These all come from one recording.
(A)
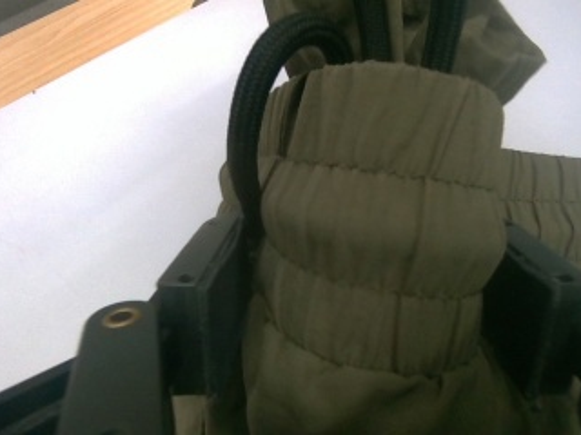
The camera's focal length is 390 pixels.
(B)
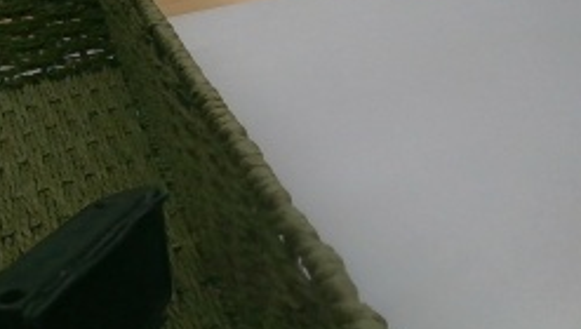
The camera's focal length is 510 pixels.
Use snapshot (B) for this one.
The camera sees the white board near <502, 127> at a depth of 32.3 cm.
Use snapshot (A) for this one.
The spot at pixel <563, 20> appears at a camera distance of 25.8 cm.
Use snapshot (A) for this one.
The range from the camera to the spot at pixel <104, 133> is 23.6 cm.
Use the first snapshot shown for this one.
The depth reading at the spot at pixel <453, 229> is 6.4 cm.
